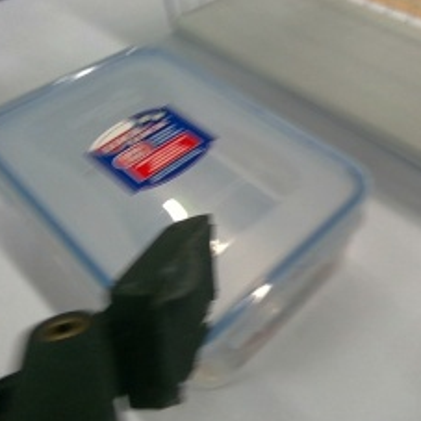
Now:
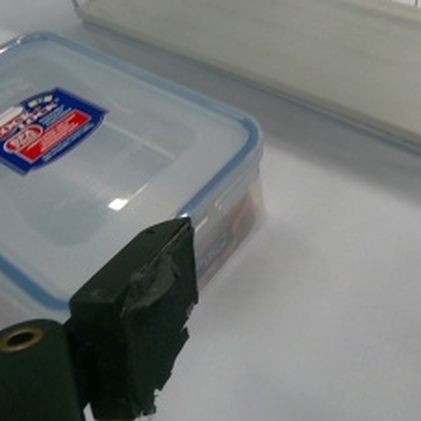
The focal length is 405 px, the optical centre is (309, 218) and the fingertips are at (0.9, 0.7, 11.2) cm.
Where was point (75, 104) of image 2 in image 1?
[185, 125]
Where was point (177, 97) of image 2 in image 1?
[283, 134]
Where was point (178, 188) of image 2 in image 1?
[283, 233]
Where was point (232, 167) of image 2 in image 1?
[338, 219]
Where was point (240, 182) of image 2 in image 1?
[343, 235]
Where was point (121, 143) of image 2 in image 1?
[226, 177]
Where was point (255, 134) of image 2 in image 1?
[361, 185]
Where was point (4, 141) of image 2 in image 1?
[114, 156]
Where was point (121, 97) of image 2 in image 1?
[229, 125]
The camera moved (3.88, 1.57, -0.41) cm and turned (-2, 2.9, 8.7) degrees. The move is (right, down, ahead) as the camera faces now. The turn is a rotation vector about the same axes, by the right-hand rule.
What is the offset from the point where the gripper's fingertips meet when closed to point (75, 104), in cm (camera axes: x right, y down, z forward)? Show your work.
Same point in image 1: (185, 125)
Lens distortion: small
Corrected for the turn = (185, 125) rotated by (2, -2.9, -8.7) degrees = (147, 130)
Parallax in x = 147 - 75 = 72 px
Pixels from centre = 147 - 309 = -162 px
Depth = (focal length · move right - pixels from centre · move ahead) / parallax = (405 · 3.88 - (-162) · (-0.41)) / 72 = (1571.4 - 66.42) / 72 = 1504.98 / 72 = 20.9 cm
Right of the camera = (x - centre x) · depth / focal length = (75 - 309) · 20.9 / 405 = -12.1 cm
Down from the camera = (y - centre y) · depth / focal length = (104 - 218) · 20.9 / 405 = -5.9 cm
Offset = (right, down, depth) - fingertips = (-12.1, -5.9, 20.9) - (0.9, 0.7, 11.2) = (-13.0, -6.6, 9.7) cm
Between the fingers? no
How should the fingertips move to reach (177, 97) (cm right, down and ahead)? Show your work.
Same point in image 1: (283, 134)
Lens distortion: small
Corrected for the turn = (283, 134) rotated by (2, -2.9, -8.7) degrees = (248, 125)
Parallax in x = 248 - 177 = 71 px
Pixels from centre = 248 - 309 = -61 px
Depth = (focal length · move right - pixels from centre · move ahead) / parallax = (405 · 3.88 - (-61) · (-0.41)) / 71 = (1571.4 - 25.01) / 71 = 1546.39 / 71 = 21.8 cm
Right of the camera = (x - centre x) · depth / focal length = (177 - 309) · 21.8 / 405 = -7.1 cm
Down from the camera = (y - centre y) · depth / focal length = (97 - 218) · 21.8 / 405 = -6.5 cm
Offset = (right, down, depth) - fingertips = (-7.1, -6.5, 21.8) - (0.9, 0.7, 11.2) = (-8.0, -7.2, 10.6) cm
Between the fingers? no
